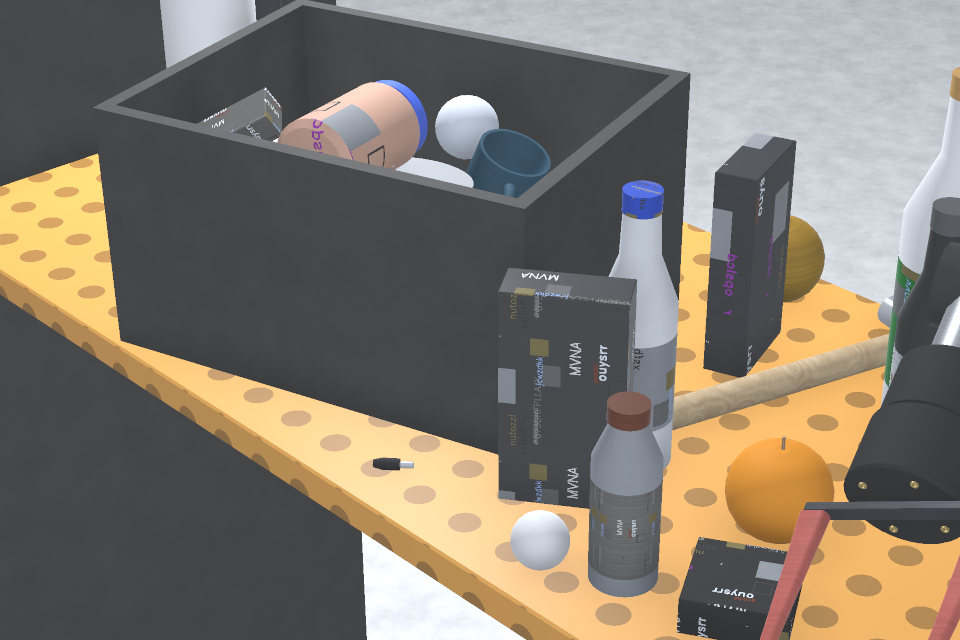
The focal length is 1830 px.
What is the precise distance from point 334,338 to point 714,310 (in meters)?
0.32

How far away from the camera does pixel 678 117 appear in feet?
5.09

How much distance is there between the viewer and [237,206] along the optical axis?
57.67 inches

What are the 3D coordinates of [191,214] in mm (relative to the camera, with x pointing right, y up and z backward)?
(-235, 86, -1494)

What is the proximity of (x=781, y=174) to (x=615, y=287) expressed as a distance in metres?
0.27

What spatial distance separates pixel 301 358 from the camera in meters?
1.50

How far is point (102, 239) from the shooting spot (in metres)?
1.78

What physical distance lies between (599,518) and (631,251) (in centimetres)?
20.3

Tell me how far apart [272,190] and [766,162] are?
39.8 cm

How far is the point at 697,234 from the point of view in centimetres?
177.7

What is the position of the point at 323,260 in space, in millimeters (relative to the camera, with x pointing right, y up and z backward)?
(-123, 47, -1444)

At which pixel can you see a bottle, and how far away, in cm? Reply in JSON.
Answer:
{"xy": [625, 500], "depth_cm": 124.4}

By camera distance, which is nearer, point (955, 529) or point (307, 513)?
point (955, 529)

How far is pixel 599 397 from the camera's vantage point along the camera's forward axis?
1.33 m

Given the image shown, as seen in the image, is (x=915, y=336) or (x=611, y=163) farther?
(x=611, y=163)

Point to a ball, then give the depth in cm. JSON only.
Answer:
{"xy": [540, 540], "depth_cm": 128.6}

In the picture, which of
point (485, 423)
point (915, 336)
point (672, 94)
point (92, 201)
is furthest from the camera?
point (92, 201)

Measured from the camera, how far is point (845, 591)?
128.8 cm

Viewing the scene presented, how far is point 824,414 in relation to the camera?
1491 mm
